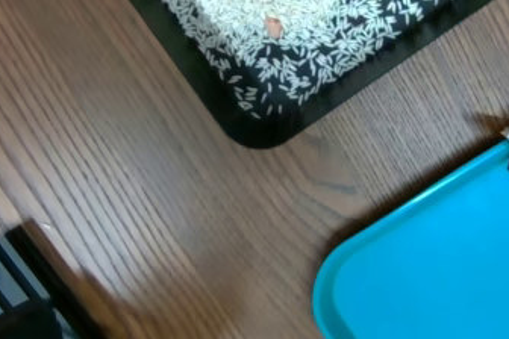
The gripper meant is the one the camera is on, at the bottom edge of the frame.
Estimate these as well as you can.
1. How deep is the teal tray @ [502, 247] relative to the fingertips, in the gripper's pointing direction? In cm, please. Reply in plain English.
Around 19.4 cm to go.
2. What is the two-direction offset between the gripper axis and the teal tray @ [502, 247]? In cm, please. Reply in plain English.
Go 13.8 cm to the right and 12.7 cm down.
